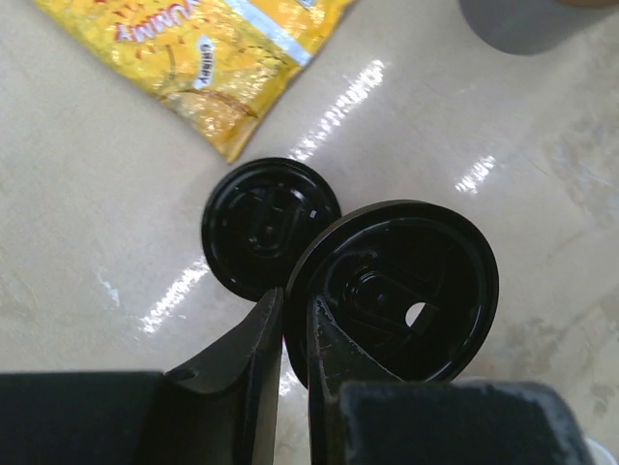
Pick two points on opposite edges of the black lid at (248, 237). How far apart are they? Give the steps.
True span ≈ 8.7 cm
Edges: (217, 277), (306, 166)
Span in the image = √((306 - 217)² + (277 - 166)²) = 142 px
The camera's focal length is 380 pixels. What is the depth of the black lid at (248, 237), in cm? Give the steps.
Distance from the camera = focal length · true span / span in the image = 380 · 8.7 / 142 = 23.3 cm
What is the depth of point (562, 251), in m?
0.291
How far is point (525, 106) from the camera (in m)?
0.274
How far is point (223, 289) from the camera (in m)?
0.271
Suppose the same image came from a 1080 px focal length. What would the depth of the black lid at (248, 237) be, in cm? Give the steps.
Distance from the camera = focal length · true span / span in the image = 1080 · 8.7 / 142 = 66.2 cm
